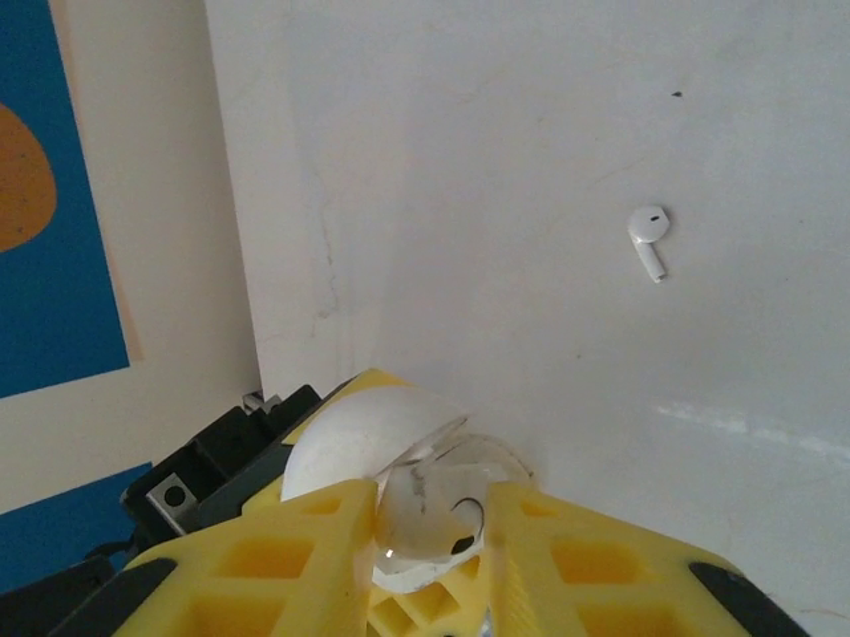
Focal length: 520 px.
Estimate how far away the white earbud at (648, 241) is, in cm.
22.8
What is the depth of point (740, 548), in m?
0.229
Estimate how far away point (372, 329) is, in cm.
42.2
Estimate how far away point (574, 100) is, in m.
0.244
